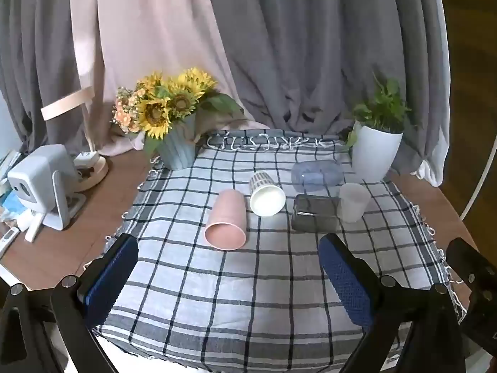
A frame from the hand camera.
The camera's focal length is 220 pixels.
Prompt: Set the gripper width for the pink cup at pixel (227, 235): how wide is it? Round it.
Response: 0.07 m.

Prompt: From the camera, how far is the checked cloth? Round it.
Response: 0.29 m.

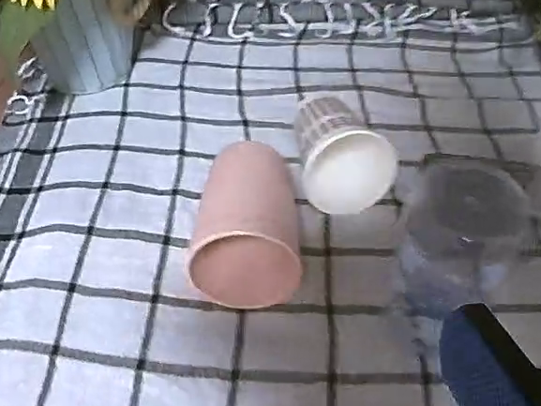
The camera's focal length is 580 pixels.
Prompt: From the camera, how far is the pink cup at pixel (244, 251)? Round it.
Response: 0.39 m.

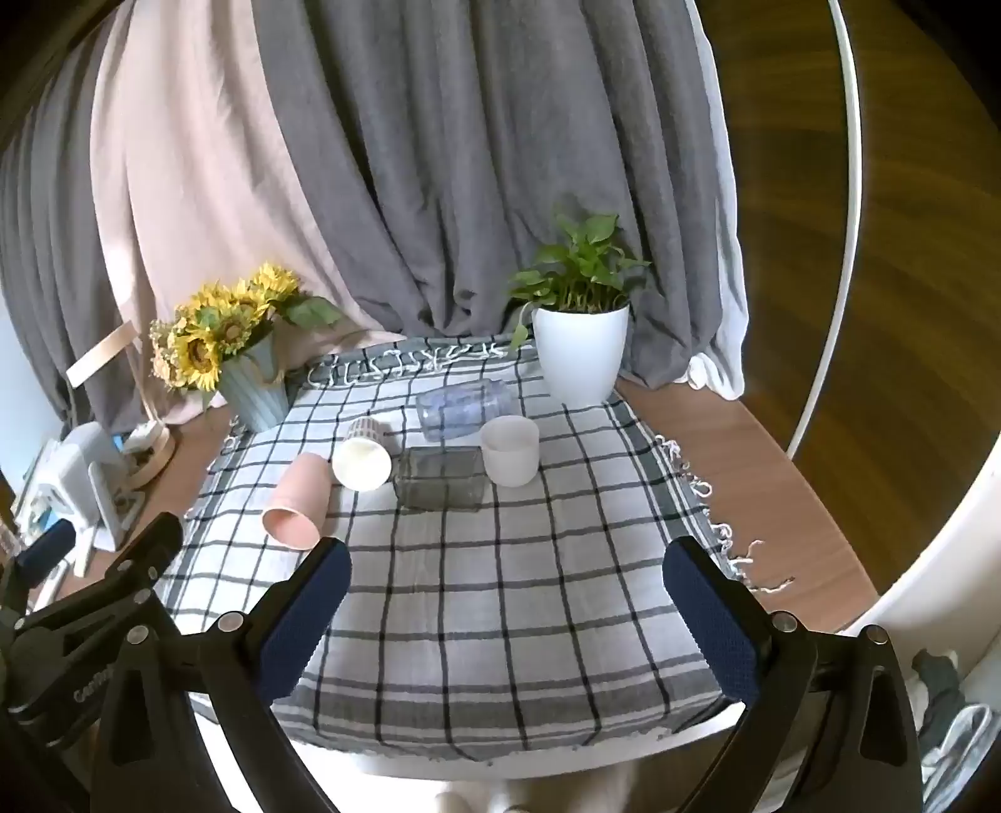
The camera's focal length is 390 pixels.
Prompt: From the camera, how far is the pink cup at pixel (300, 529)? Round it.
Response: 0.40 m.

